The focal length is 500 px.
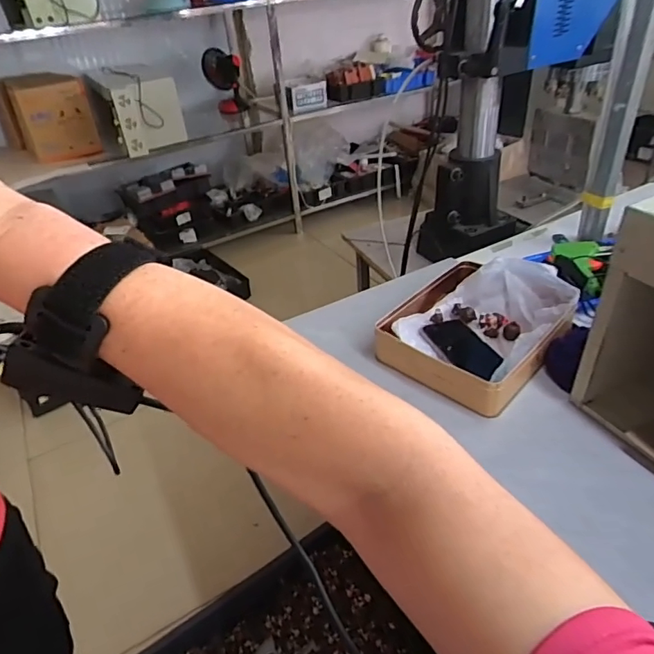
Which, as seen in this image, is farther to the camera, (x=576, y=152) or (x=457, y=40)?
(x=576, y=152)

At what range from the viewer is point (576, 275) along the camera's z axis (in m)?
0.959

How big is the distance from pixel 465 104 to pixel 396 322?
638 mm

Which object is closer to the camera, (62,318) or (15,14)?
(62,318)

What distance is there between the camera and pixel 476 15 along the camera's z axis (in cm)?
100.7

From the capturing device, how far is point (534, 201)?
4.529 feet

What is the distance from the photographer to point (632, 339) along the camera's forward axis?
696mm

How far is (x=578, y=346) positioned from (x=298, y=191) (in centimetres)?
235.3

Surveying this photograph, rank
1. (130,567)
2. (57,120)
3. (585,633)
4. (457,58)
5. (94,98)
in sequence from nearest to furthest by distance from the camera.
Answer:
1. (585,633)
2. (457,58)
3. (130,567)
4. (57,120)
5. (94,98)

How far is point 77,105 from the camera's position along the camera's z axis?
2140 millimetres

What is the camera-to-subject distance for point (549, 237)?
3.784 feet

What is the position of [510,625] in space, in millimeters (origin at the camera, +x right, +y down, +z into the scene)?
(68, 111, 187)

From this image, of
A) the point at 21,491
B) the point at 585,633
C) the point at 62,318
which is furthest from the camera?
the point at 21,491

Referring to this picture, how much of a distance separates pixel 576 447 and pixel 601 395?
0.245 meters

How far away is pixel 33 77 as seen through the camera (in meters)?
2.019

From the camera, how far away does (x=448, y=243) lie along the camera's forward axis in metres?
1.252

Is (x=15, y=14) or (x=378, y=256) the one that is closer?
(x=378, y=256)

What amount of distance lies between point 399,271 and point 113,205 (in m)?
1.976

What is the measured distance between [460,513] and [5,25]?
241.0cm

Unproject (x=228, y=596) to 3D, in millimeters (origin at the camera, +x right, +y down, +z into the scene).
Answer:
(-231, 633, 1173)

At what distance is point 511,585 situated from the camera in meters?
0.192

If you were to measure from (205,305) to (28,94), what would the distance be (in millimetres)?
2295

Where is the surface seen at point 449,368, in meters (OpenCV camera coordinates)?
(0.167, 0.057, 0.681)
